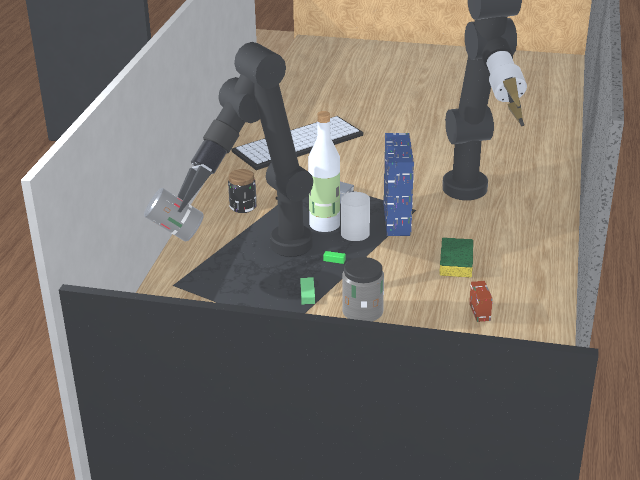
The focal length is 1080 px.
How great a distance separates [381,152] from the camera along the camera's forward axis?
9.835 feet

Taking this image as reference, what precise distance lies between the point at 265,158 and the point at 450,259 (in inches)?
27.39

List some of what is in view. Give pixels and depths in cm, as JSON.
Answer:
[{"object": "box", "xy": [480, 301], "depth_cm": 230.4}]

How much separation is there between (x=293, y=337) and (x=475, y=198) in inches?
36.82

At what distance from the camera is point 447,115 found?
272.1 centimetres

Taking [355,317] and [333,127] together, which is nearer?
[355,317]

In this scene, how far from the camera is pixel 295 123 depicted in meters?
3.16

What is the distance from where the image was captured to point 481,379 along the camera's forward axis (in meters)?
1.96

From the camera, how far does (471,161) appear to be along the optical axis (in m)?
2.73

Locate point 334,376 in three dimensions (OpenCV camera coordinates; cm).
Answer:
(2.7, 25.6, 202.6)

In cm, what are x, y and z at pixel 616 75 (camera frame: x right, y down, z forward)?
(55.6, -30.8, 202.6)

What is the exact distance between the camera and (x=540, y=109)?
3216mm

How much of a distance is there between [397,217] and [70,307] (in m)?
0.87

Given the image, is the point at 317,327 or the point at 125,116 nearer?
the point at 317,327

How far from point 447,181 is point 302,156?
43.4 centimetres

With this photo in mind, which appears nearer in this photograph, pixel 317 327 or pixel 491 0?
pixel 317 327

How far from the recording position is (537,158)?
2.96 m

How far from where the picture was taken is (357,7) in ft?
11.95
